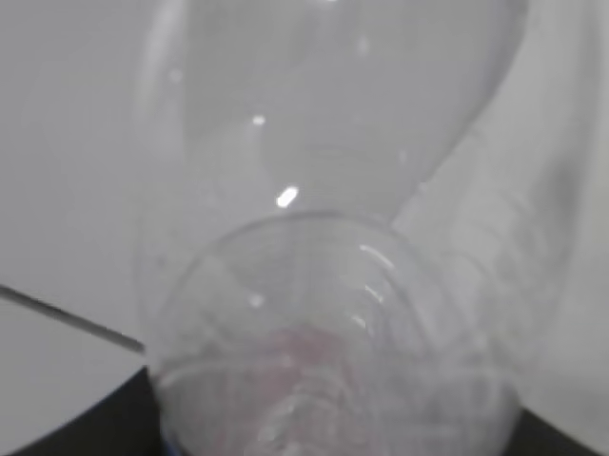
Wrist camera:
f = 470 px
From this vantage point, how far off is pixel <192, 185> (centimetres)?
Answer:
Approx. 32.3 cm
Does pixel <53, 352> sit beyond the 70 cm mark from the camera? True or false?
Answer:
False
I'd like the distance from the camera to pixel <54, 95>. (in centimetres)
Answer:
Approx. 31.5 cm
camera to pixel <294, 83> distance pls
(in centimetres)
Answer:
Approx. 33.1 cm
